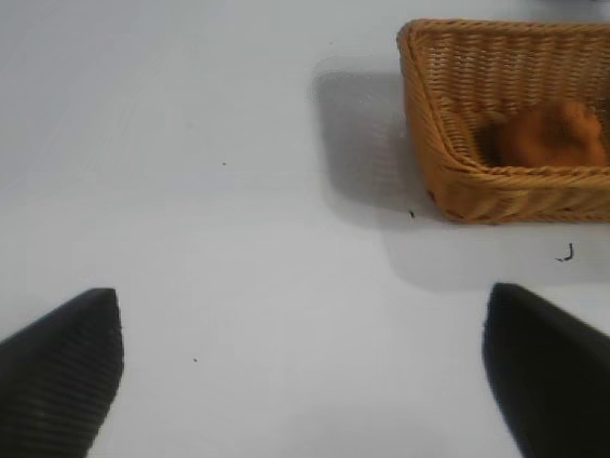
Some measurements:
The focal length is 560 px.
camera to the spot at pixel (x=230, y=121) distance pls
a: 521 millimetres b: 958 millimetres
a

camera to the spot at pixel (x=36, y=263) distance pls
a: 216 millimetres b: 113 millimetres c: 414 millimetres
c

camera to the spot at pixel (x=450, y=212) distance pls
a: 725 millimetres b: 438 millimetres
b

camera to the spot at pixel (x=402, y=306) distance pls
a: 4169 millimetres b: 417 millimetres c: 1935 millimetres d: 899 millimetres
b

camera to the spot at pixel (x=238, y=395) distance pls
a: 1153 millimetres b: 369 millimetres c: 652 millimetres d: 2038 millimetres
b

